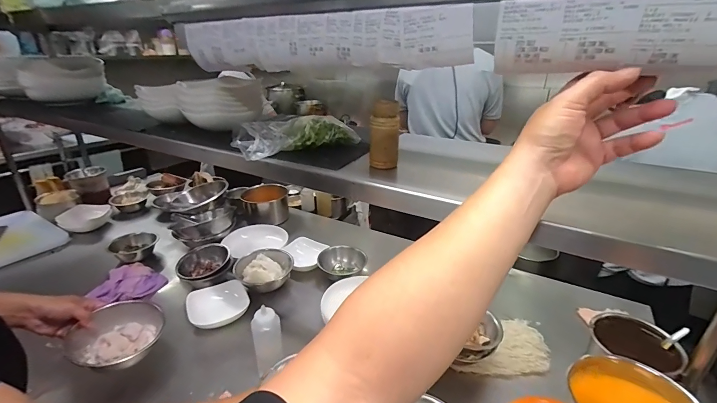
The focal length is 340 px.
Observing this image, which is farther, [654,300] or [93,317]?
[654,300]

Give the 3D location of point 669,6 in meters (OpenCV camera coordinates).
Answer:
(0.245, -0.154, 0.273)

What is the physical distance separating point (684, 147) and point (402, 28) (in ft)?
4.555

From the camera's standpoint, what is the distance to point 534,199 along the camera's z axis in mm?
301

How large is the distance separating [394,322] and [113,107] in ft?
4.438

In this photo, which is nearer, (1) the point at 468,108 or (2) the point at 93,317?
(2) the point at 93,317

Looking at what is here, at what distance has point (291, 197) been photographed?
160.3 cm

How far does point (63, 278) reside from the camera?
1.066 metres

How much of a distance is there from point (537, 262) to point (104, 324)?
169.5 cm

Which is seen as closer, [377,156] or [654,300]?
[377,156]

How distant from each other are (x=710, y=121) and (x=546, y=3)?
1343 millimetres

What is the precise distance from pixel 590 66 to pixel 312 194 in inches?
50.89

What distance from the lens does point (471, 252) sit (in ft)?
0.907

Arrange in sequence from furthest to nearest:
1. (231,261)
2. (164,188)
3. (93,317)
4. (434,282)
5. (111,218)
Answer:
(164,188) → (111,218) → (231,261) → (93,317) → (434,282)

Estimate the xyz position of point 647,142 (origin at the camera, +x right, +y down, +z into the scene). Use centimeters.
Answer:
(25.6, -5.2, 30.7)

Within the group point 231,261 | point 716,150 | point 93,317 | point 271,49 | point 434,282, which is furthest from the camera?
point 716,150

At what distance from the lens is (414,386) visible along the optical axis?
0.259 metres

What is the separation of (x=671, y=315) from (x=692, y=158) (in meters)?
0.561

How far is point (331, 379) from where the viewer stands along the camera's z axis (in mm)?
230

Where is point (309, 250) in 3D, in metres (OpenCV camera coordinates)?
(-0.165, 0.164, 1.140)

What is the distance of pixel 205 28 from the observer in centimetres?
54.8

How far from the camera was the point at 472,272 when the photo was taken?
0.272 metres

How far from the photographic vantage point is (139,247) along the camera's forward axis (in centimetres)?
118.5
